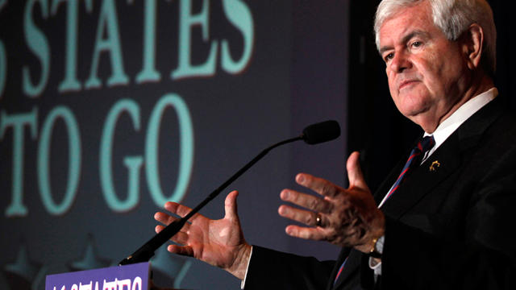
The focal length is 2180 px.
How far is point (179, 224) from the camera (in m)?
3.664
